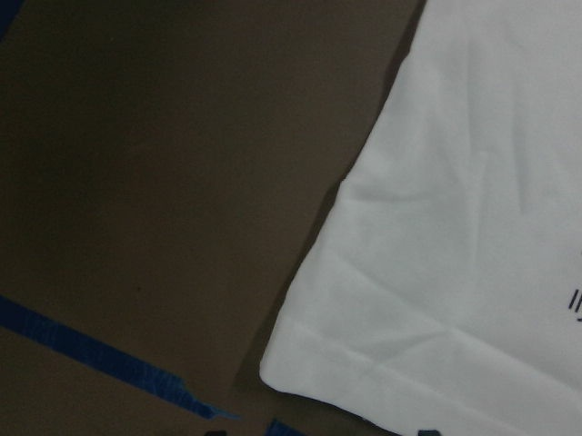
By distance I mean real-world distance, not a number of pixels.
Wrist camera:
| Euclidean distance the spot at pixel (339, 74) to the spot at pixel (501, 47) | 6.9 centimeters |
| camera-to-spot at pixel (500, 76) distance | 17.3 centimeters |
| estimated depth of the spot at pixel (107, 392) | 15.7 centimeters |
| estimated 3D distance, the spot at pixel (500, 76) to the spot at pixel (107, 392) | 19.8 centimeters |
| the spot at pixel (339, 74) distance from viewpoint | 16.8 centimeters |
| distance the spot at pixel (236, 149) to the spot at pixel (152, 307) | 6.8 centimeters |
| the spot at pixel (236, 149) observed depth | 16.4 centimeters |
